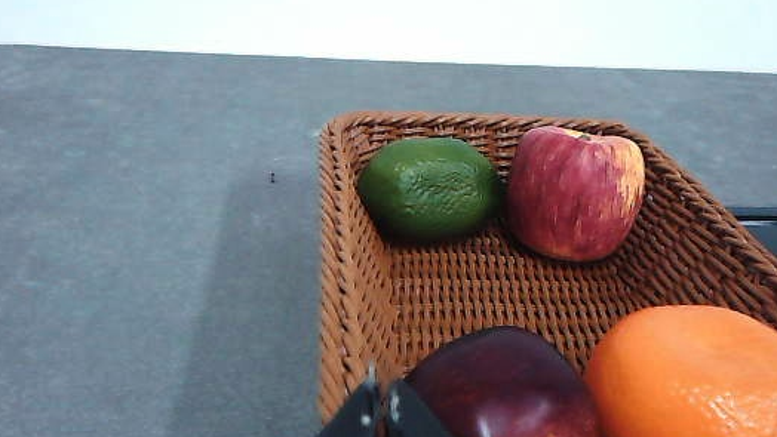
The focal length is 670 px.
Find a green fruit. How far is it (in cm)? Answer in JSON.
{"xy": [426, 188], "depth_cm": 35.4}
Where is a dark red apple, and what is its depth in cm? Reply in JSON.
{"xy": [498, 385], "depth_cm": 20.7}
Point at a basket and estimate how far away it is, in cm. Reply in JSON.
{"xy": [396, 299], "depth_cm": 33.9}
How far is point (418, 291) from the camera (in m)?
0.35
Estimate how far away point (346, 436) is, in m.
0.10
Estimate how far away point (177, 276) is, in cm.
36.5
